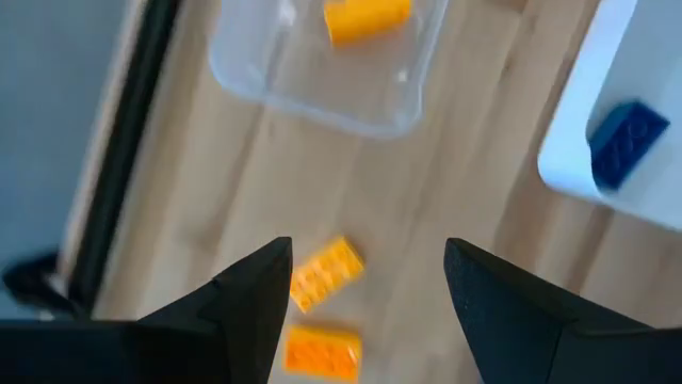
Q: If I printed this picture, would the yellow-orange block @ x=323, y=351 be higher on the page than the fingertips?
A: No.
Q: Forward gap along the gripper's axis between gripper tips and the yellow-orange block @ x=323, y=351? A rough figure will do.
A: Around 5 in to go.
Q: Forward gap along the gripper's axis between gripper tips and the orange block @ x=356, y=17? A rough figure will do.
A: Around 7 in to go.
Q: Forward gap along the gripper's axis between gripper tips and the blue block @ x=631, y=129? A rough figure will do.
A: Around 7 in to go.
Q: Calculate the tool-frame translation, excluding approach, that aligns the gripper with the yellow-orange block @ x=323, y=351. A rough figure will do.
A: Move the gripper 1 in left and 7 in down.
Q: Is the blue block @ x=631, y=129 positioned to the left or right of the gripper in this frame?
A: Easy: right.
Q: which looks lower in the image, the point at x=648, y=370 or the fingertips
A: In the image, the point at x=648, y=370 appears lower than the fingertips.
